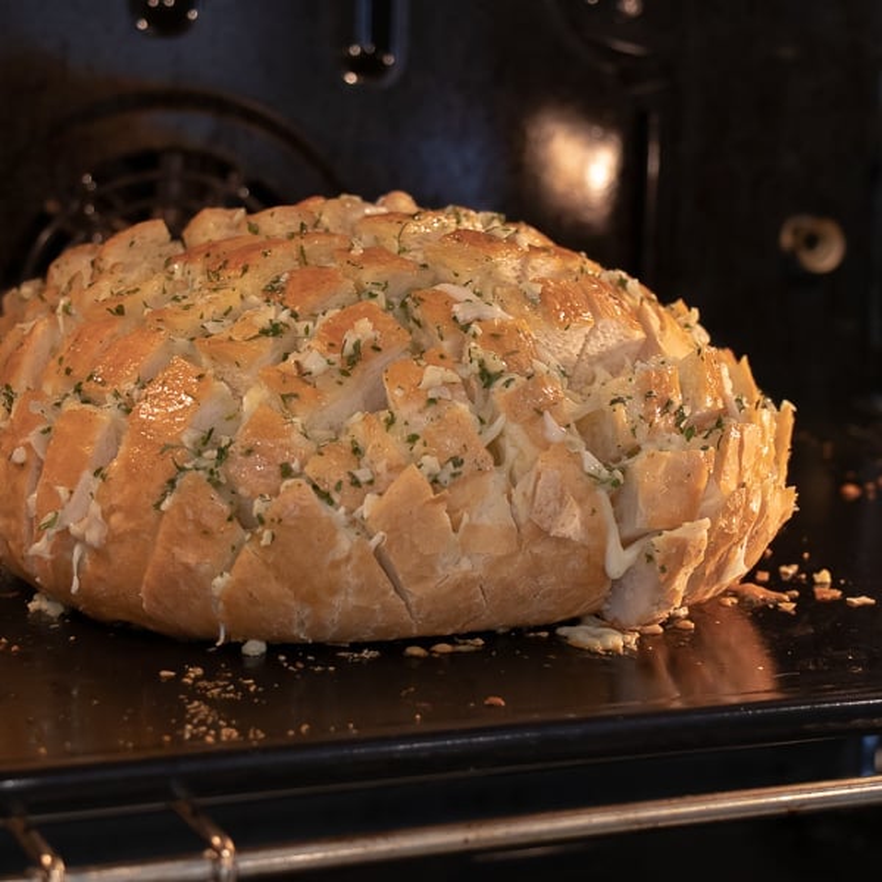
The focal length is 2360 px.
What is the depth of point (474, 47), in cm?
73.0
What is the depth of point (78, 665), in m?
0.515
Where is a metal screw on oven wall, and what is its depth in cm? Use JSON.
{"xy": [813, 243], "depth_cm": 80.3}
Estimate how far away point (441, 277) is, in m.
0.542
